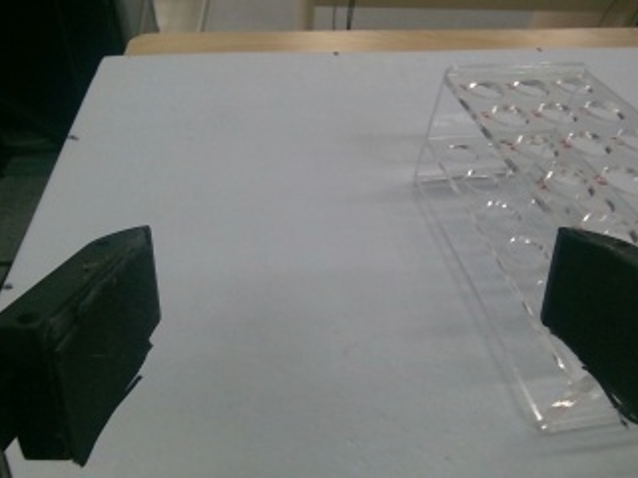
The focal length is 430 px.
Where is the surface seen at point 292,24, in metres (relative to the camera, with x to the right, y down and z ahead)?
(-0.137, -1.084, 2.177)

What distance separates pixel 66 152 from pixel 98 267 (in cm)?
24.2

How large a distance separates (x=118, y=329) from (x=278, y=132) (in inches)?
9.56

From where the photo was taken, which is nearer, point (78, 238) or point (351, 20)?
point (78, 238)

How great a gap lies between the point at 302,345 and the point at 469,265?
3.89 inches

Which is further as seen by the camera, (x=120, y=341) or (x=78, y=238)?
(x=78, y=238)

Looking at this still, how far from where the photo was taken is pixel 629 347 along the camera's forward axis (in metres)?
0.079

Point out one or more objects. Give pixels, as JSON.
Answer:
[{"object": "clear rack", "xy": [559, 170]}]

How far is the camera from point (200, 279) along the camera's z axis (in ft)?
0.688

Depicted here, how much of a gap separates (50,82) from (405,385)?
4.226ft

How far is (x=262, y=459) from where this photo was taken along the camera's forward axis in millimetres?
156

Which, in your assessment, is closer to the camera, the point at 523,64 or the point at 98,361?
the point at 98,361

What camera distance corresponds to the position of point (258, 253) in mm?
223

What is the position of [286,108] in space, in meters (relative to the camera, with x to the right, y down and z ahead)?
(-0.025, -0.097, 0.322)

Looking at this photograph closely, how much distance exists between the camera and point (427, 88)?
35.5 centimetres

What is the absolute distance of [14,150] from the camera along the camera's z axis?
1.172 meters

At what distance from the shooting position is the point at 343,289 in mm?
211

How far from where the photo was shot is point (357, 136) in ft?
0.989
